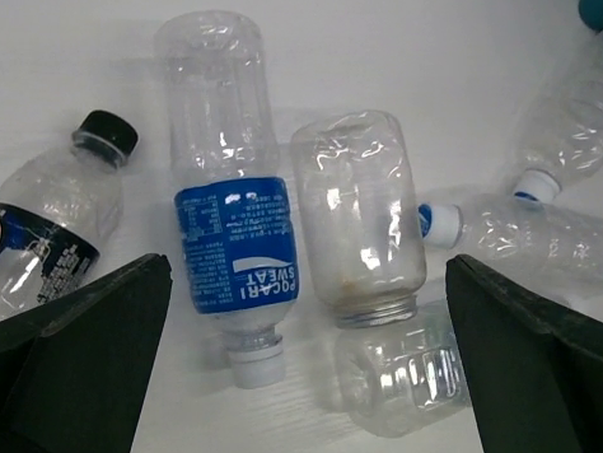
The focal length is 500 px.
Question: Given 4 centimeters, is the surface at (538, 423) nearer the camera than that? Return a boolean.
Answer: False

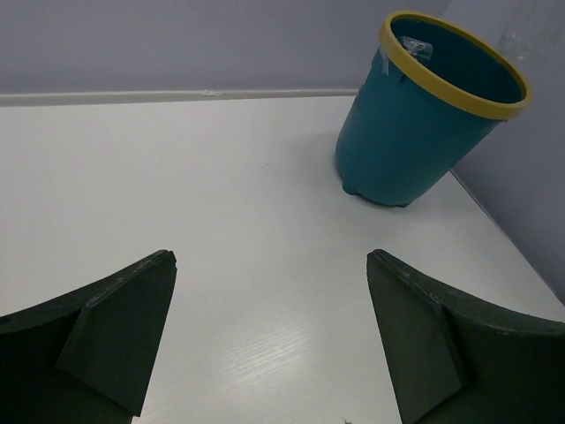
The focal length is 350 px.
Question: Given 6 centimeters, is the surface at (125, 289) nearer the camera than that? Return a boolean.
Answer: False

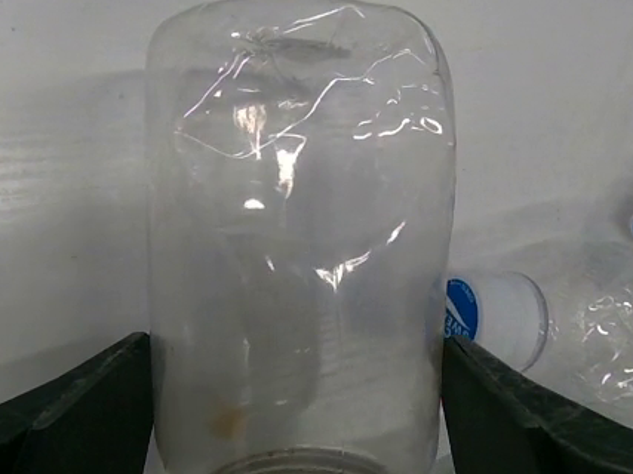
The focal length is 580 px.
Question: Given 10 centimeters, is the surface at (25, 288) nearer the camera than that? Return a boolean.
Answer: False

